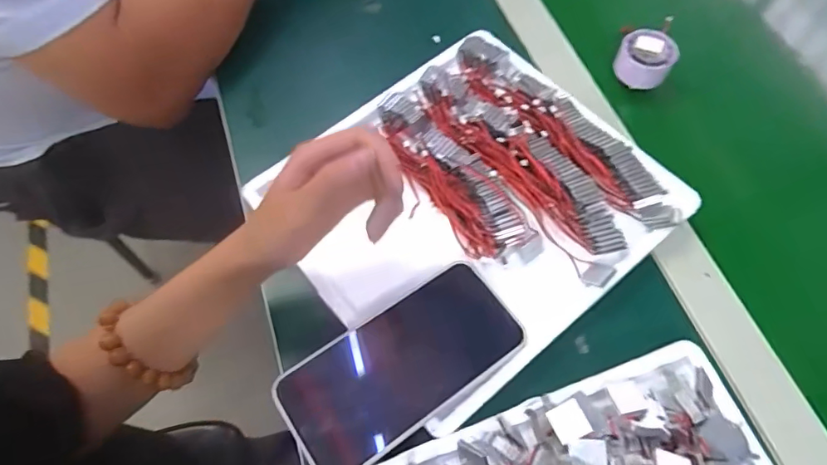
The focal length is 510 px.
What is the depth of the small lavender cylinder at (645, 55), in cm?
47.2
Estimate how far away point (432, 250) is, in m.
0.390
